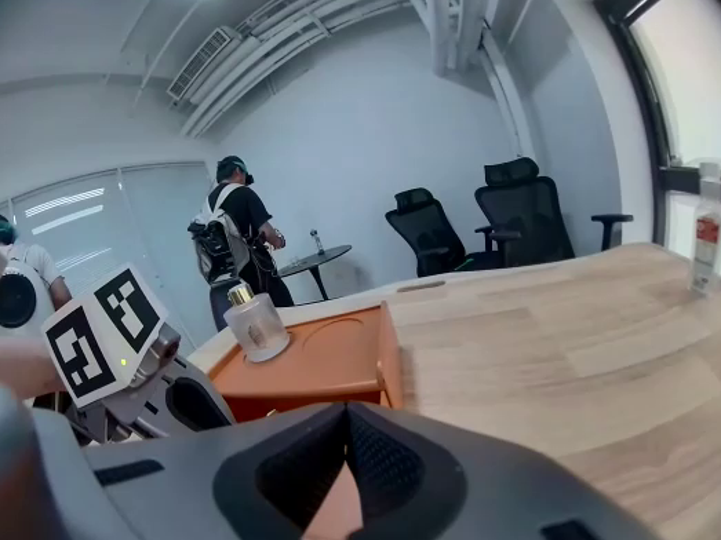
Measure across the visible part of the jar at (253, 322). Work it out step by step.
True span ~ 6.5 cm
Endpoints: (233, 334), (277, 310)
Apparent span = sqrt((277 - 233)**2 + (334 - 310)**2) = 50 px
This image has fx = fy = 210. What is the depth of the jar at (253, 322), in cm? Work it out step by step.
Depth = focal length * true span / apparent span = 210 * 6.5 / 50 = 27.3 cm
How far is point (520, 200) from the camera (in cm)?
91.7
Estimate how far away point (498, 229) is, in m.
0.962
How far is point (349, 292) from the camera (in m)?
2.392
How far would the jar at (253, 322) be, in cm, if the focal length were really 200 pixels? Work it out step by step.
Depth = focal length * true span / apparent span = 200 * 6.5 / 50 = 26.0 cm
